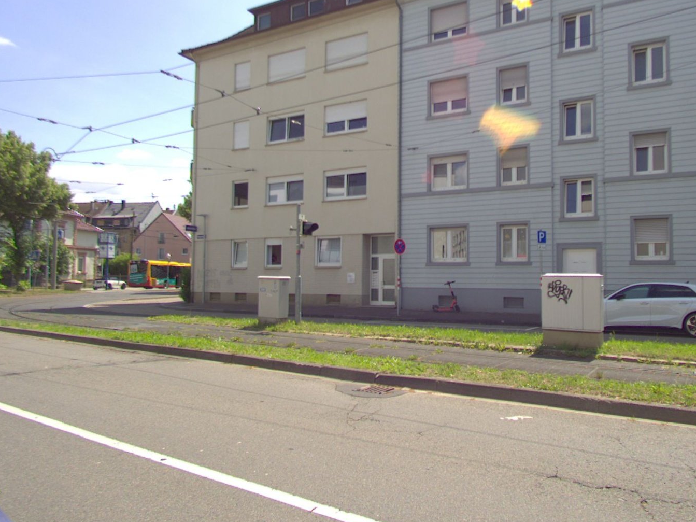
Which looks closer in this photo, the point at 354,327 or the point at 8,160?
the point at 354,327

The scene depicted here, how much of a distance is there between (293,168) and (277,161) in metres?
0.98

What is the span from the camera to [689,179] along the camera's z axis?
16.3 meters

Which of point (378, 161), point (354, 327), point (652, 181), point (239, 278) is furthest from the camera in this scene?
point (239, 278)

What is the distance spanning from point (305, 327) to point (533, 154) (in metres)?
12.0

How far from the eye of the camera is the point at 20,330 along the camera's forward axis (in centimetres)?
1164

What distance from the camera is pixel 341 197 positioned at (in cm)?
2372

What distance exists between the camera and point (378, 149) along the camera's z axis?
22.7 metres

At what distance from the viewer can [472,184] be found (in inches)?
800

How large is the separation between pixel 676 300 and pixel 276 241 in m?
20.0

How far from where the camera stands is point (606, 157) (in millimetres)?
17677

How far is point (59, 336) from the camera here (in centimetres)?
1069

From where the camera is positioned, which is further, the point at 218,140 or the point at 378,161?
the point at 218,140

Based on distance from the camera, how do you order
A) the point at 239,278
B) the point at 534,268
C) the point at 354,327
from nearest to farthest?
the point at 354,327
the point at 534,268
the point at 239,278

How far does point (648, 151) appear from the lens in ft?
56.2

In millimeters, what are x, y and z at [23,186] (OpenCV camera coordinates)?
(-22167, -4974, 37736)

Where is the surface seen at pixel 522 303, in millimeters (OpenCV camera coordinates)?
(6430, 1515, 18519)

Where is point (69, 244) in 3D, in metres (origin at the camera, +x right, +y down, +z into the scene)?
(-33.71, -2.02, 66.49)

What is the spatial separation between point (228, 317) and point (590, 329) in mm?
9347

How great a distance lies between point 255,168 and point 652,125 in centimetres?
1798

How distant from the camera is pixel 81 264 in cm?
6983

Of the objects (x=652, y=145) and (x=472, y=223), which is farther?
(x=472, y=223)

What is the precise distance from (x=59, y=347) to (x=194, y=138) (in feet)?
71.9
